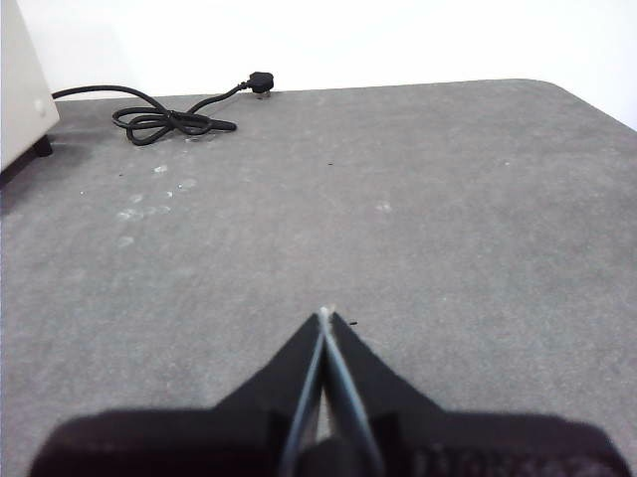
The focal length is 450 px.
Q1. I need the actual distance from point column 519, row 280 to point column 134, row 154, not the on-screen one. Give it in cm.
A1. ~43.7 centimeters

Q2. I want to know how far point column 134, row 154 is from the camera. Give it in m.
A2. ~0.529 meters

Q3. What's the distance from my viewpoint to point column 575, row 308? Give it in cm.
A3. ~29.9 centimeters

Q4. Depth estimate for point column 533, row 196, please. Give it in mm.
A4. ~423 millimeters

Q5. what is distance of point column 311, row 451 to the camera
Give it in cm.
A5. ~9.9 centimeters

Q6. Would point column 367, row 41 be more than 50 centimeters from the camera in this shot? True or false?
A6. true

